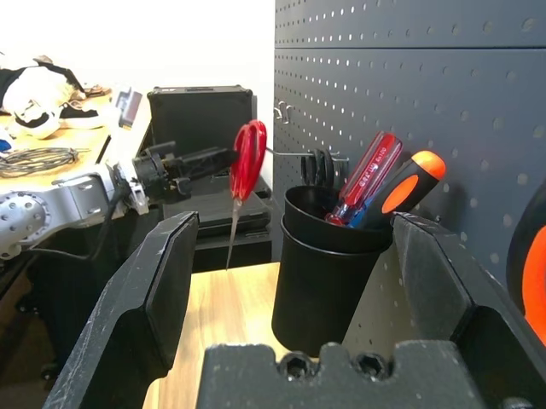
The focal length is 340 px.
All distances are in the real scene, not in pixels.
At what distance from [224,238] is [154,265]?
3.134 feet

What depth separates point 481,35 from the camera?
19.5 cm

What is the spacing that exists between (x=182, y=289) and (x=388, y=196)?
0.154 metres

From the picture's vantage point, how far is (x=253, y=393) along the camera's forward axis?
0.052m

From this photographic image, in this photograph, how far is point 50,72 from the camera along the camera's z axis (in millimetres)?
1636

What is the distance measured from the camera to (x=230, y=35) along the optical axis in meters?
1.727

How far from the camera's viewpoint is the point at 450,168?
226 millimetres

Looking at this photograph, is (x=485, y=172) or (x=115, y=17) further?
(x=115, y=17)

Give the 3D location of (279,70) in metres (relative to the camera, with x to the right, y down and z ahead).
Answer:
(0.019, -0.234, 0.596)

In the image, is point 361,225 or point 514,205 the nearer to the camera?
point 514,205

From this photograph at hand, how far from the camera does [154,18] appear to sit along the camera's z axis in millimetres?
1732

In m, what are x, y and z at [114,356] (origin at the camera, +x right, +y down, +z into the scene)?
(-0.033, 0.033, 0.071)

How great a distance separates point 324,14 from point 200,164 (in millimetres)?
230

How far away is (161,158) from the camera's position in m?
0.354

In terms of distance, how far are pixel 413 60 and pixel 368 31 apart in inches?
3.11

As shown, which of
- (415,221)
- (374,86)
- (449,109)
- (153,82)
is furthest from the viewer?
(153,82)

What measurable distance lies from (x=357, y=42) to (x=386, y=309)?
0.855 feet

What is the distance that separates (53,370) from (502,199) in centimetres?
124.4

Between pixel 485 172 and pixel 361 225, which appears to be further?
pixel 361 225

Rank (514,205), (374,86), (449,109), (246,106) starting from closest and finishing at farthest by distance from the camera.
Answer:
(514,205)
(449,109)
(374,86)
(246,106)

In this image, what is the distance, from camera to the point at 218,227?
102.5 centimetres

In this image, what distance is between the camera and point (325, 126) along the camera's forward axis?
0.420m

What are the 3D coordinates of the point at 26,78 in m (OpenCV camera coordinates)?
(-1.057, -0.543, 1.471)
